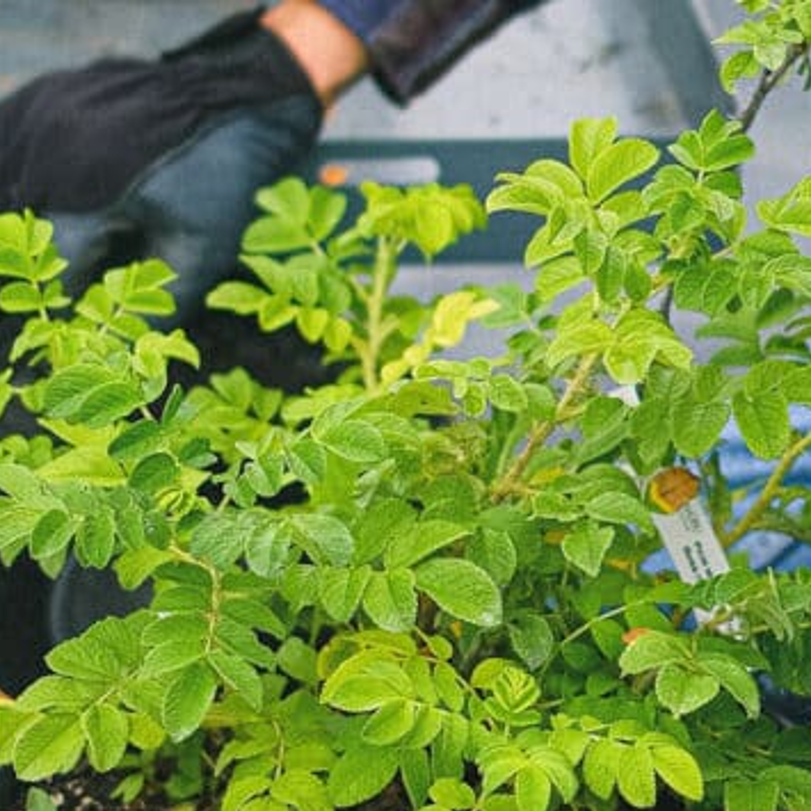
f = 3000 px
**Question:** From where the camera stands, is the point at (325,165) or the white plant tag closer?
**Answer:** white plant tag

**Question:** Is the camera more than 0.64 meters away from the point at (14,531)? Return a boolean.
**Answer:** True

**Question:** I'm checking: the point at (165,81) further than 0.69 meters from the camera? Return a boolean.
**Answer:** True

